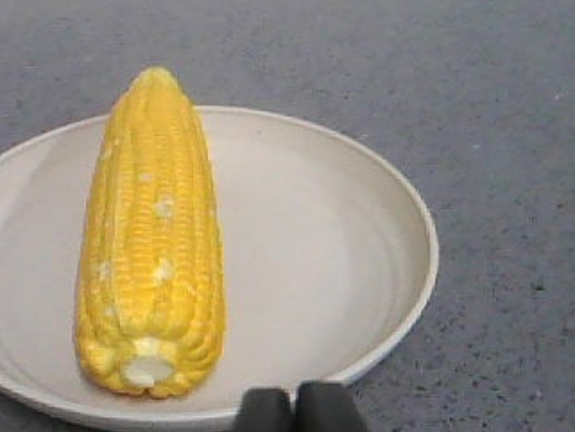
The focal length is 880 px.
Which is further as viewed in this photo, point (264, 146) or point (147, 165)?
point (264, 146)

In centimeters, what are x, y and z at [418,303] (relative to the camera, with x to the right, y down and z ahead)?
(4.5, 3.1, 30.6)

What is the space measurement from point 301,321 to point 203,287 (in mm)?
51

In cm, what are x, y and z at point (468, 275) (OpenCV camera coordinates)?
(7.5, 2.5, 36.6)

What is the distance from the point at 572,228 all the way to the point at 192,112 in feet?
0.58

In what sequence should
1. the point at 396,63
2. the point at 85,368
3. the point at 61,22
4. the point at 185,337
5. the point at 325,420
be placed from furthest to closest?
1. the point at 61,22
2. the point at 396,63
3. the point at 85,368
4. the point at 185,337
5. the point at 325,420

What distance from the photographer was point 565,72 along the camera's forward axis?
519mm

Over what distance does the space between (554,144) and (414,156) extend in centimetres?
7.4

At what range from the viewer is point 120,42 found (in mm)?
541

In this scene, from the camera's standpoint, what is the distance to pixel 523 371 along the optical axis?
32.2 cm

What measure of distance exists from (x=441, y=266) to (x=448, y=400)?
0.07 meters

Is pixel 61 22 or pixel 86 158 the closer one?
pixel 86 158

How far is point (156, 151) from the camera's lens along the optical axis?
0.34 meters

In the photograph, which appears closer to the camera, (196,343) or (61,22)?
(196,343)

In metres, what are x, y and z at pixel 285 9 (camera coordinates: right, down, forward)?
(-0.001, -0.137, 0.587)

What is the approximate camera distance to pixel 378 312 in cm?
33.0

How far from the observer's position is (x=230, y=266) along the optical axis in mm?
358

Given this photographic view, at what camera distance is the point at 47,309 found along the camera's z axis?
1.091 ft

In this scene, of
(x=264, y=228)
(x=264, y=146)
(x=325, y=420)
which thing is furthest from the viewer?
(x=264, y=146)

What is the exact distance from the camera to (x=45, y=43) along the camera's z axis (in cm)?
53.6

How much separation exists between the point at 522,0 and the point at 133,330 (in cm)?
42.9

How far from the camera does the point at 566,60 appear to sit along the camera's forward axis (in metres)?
0.53

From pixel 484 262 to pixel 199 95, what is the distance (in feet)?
0.64
